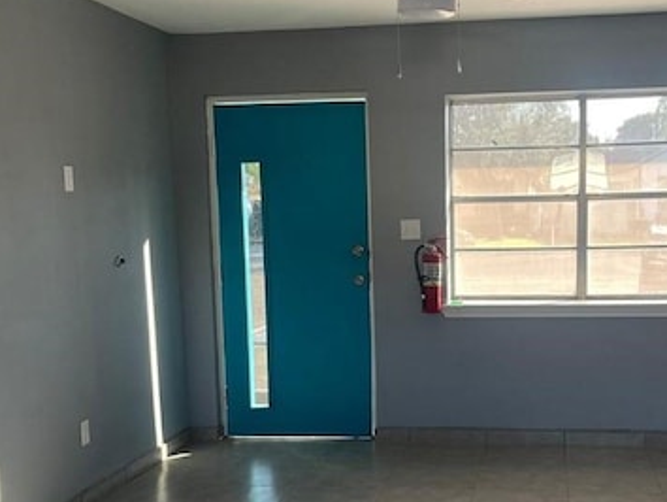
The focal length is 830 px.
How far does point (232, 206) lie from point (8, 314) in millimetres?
1744

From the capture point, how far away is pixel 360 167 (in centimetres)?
486

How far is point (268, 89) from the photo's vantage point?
16.2 feet

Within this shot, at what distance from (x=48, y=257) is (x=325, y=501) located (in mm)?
1691

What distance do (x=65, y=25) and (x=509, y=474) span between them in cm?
307

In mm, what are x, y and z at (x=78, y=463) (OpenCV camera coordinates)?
(-1193, 1004, 4009)

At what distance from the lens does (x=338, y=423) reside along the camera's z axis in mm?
4988

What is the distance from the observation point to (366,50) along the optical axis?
189 inches

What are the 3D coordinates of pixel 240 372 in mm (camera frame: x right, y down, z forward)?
(-561, 745, 5105)

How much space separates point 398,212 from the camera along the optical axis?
4800mm

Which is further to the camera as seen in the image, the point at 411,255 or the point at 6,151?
the point at 411,255

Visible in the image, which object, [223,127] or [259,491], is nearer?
[259,491]

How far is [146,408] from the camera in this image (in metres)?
4.67

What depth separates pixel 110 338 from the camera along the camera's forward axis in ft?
14.2

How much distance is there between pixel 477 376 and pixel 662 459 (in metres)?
1.13

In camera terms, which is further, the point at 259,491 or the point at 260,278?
the point at 260,278

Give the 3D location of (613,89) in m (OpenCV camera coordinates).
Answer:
(1.55, -0.89, 4.48)

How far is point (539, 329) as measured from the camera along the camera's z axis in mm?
4631

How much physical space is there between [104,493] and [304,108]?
7.74 ft

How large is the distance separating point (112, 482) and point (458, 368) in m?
1.97

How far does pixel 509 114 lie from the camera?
4700 millimetres
